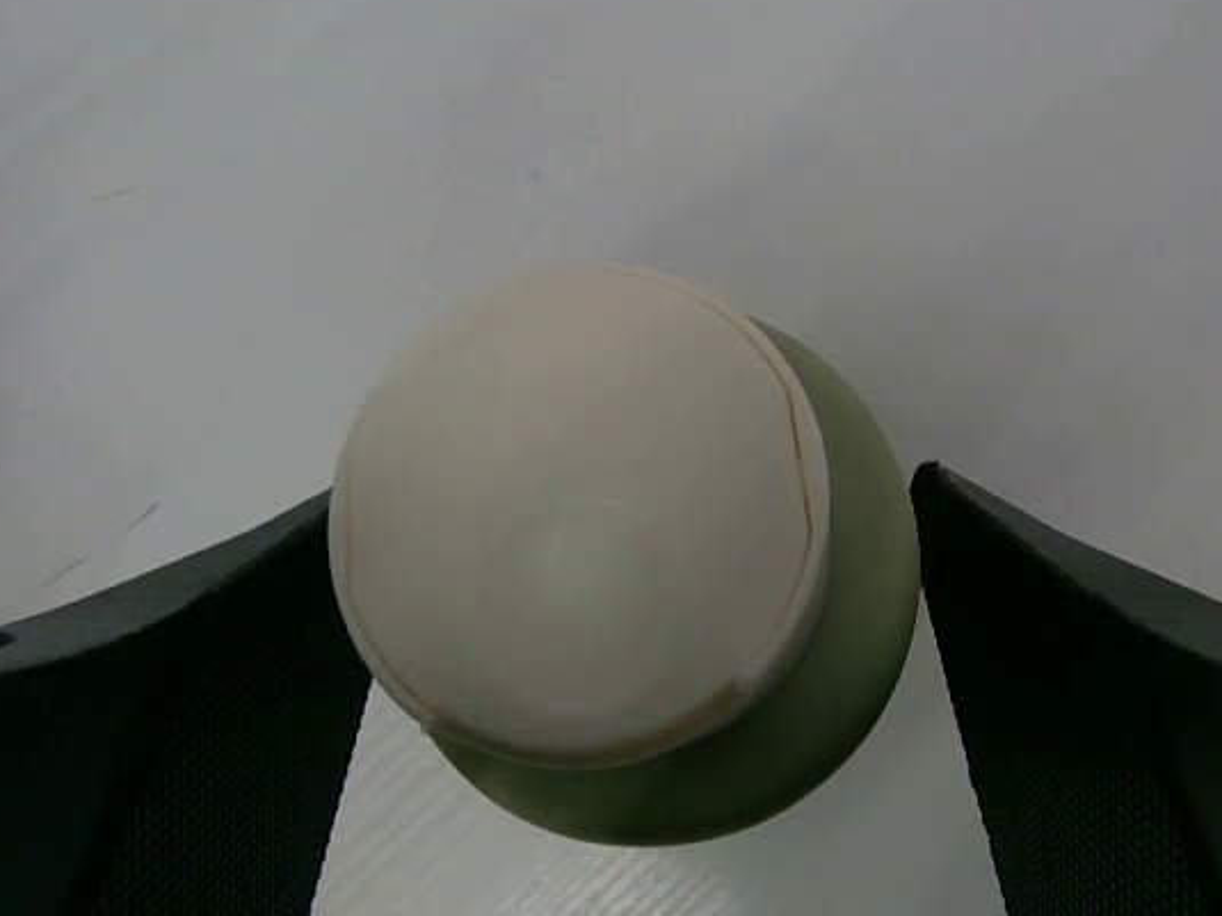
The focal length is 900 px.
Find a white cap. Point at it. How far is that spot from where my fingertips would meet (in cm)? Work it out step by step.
Where the fingertips would meet: at (660, 474), depth ~ 14.9 cm
White cap: at (579, 521), depth ~ 8.3 cm
Forward = object depth - fingertip depth = 8.3 - 14.9 = -6.6 cm
Right of the fingertips ~ -0.7 cm
Down from the fingertips ~ -0.3 cm
Total distance = sqrt(forward**2 + right**2 + down**2) = sqrt((-6.6)**2 + (-0.7)**2 + (-0.3)**2) = 6.6 cm
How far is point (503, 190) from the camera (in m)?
0.283
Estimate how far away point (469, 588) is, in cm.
8.2
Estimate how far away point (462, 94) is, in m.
0.299
